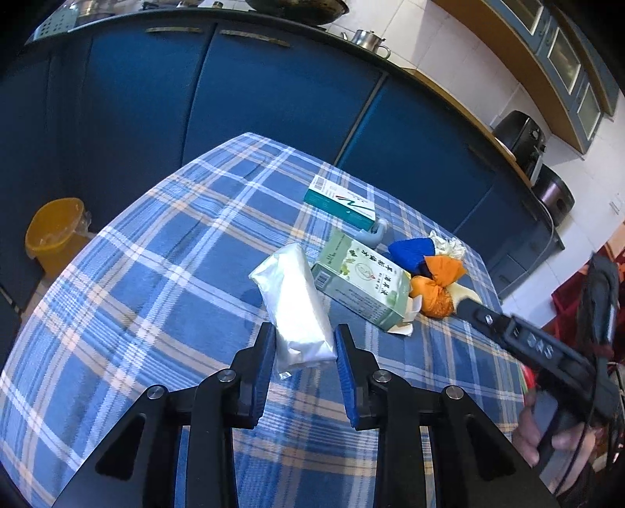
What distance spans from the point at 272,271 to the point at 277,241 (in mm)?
90

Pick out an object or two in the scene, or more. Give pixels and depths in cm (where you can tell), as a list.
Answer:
- plaid tablecloth (156,313): 13.2 cm
- yellow bin (55,235)
- silver foil packet (295,309): 11.9 cm

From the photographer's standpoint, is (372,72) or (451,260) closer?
(451,260)

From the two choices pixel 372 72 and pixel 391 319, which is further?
pixel 372 72

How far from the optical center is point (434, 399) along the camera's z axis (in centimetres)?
6.5

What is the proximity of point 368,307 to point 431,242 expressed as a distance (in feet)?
0.499

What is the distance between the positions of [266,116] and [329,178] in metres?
0.255

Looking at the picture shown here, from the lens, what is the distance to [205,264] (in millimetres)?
172

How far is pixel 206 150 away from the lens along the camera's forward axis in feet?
1.663

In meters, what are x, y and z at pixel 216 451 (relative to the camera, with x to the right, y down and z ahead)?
(-0.022, 0.045, 0.043)

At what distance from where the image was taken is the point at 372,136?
0.493 m

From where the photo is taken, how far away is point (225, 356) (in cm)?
13.5

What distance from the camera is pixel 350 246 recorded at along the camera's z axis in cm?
21.4

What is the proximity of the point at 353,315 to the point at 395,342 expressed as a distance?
0.046 m

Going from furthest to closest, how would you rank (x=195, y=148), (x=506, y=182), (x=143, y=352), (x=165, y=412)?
(x=506, y=182) > (x=195, y=148) > (x=143, y=352) > (x=165, y=412)

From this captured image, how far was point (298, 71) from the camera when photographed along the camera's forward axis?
0.383 m

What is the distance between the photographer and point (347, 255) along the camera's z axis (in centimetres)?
20.3

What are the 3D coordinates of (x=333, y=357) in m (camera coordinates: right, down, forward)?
(0.012, 0.043, 0.108)
